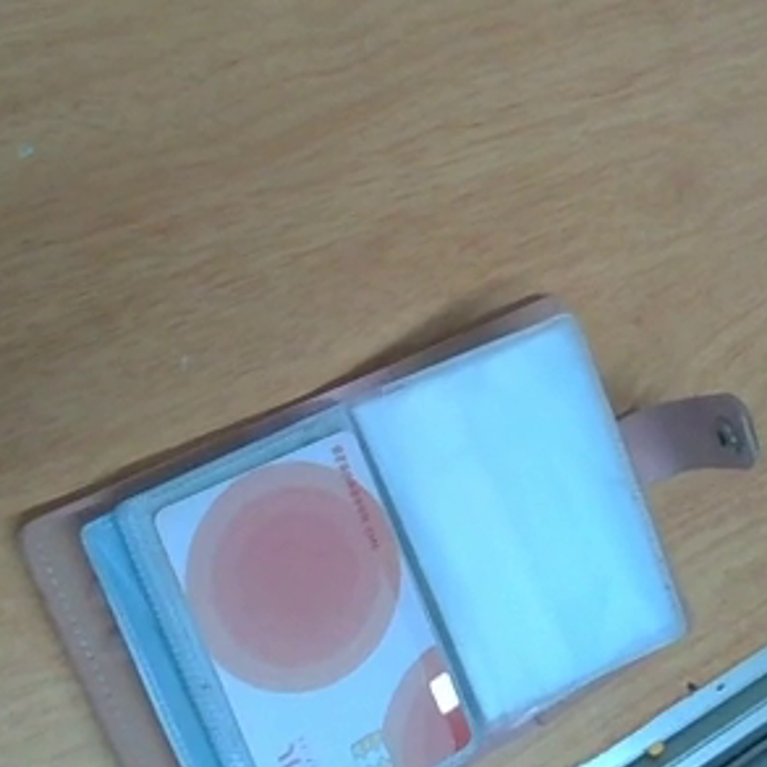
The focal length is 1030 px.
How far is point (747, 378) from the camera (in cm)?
31.8
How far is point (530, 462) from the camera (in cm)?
26.2
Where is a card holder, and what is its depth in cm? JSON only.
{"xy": [318, 608], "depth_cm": 24.2}
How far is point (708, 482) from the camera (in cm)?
30.8
